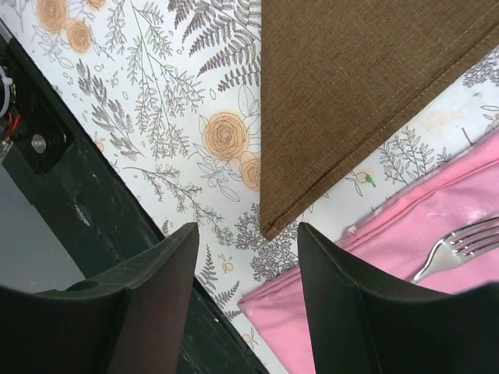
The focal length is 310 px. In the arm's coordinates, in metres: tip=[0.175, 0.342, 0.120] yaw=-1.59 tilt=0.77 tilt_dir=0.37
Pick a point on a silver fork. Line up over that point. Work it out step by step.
Silver fork: at (466, 243)
Spot straight below the gripper: (290, 196)
Offset right in the picture ≈ 0.120 m
Offset up in the picture ≈ -0.026 m
Picture right, in the arm's axes = (cos(yaw), sin(yaw)) = (cos(-1.59), sin(-1.59)) = (-0.019, -1.000)
Picture up, in the arm's axes = (-sin(yaw), cos(yaw)) = (1.000, -0.019)
Move = offset right × picture right + offset up × picture up = 0.120 × (-0.019, -1.000) + (-0.026) × (1.000, -0.019) = (-0.028, -0.120) m
Target = tip + move = (0.175, 0.342) + (-0.028, -0.120) = (0.147, 0.222) m
Distance to move = √((-0.028)² + (-0.120)²) = 0.123 m
Lined up before the move (within 0.02 m)? 0.123 ≥ 0.02, so no
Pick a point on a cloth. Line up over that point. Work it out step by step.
Cloth: at (456, 196)
Spot straight below the gripper: (290, 196)
Offset right in the picture ≈ 0.109 m
Offset up in the picture ≈ 0.006 m
Picture right, in the arm's axes = (cos(yaw), sin(yaw)) = (cos(-1.59), sin(-1.59)) = (-0.019, -1.000)
Picture up, in the arm's axes = (-sin(yaw), cos(yaw)) = (1.000, -0.019)
Move = offset right × picture right + offset up × picture up = 0.109 × (-0.019, -1.000) + 0.006 × (1.000, -0.019) = (0.004, -0.109) m
Target = tip + move = (0.175, 0.342) + (0.004, -0.109) = (0.179, 0.233) m
Distance to move = √(0.004² + (-0.109)²) = 0.109 m
Lined up before the move (within 0.02 m)? 0.109 ≥ 0.02, so no
